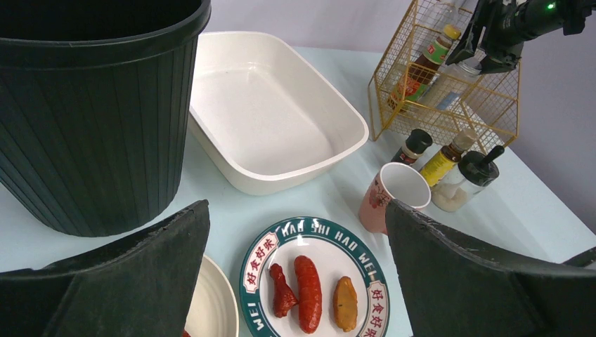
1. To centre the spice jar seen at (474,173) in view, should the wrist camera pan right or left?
Right.
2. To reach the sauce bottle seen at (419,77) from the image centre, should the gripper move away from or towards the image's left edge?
Away from.
